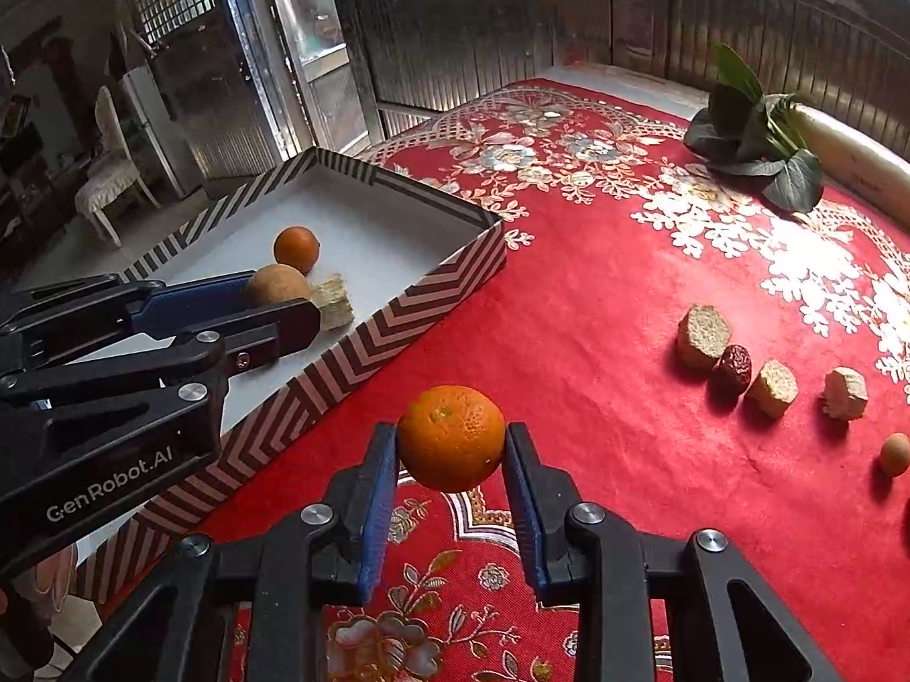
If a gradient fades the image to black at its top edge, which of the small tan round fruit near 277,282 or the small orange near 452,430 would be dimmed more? The small tan round fruit.
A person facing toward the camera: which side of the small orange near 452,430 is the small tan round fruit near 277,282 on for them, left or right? Right.
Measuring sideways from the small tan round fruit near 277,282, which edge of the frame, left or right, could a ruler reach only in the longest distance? Right.
